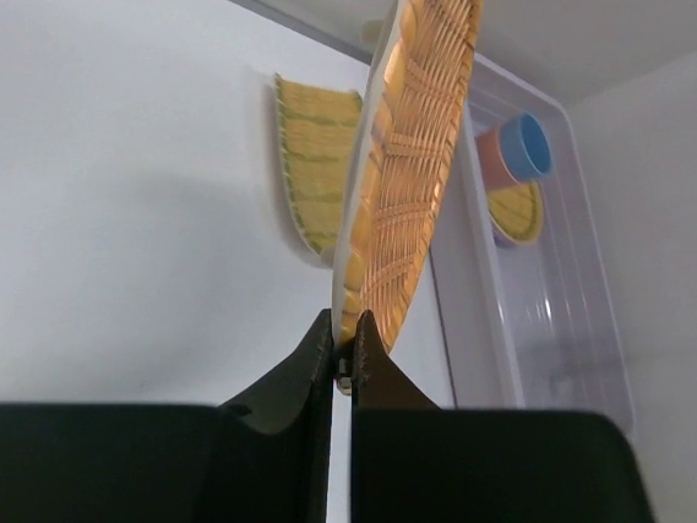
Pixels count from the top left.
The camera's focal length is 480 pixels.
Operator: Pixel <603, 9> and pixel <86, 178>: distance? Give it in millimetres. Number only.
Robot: 674
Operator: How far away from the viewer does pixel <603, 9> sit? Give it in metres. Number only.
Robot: 0.642
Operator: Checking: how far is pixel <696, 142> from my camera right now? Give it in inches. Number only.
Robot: 30.7
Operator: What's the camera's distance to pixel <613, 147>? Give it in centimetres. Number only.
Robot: 87.2
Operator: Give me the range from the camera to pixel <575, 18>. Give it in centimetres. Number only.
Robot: 65.7
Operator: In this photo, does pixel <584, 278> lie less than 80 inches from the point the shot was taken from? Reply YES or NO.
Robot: YES
